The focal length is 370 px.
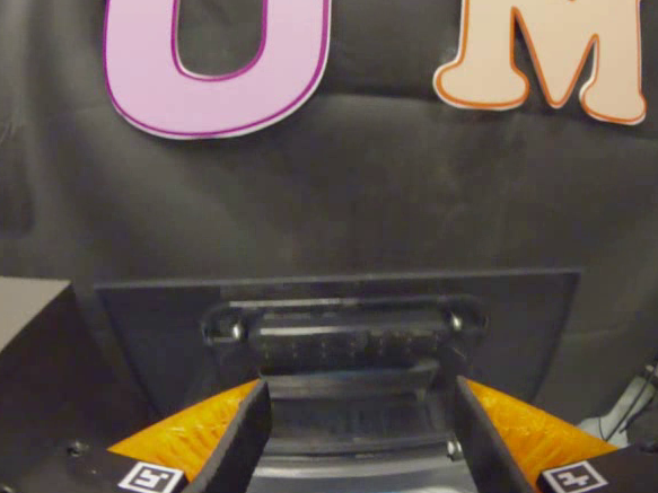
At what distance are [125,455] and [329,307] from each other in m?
0.165

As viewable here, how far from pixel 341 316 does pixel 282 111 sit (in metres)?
0.245

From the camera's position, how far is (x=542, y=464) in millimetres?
70

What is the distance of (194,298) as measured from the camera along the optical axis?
0.219m

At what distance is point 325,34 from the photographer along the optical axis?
304mm

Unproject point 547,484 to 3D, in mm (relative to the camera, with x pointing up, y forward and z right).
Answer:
(-64, 56, 48)

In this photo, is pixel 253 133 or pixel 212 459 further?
pixel 253 133

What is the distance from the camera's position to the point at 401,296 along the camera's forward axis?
0.743 feet

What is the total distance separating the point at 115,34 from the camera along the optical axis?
0.988 feet

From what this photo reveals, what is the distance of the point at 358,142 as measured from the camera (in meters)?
0.365

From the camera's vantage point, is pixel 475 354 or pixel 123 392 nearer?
pixel 475 354

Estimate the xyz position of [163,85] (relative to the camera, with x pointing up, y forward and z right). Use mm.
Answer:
(197, 336, -185)

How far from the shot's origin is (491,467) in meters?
0.083

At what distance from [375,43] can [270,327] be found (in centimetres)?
30.9

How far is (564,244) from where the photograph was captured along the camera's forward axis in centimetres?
42.3

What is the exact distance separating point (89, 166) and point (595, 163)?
635 mm

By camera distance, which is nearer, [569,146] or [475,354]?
[475,354]

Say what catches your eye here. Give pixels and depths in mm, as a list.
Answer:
- lid (342, 332): 226 mm
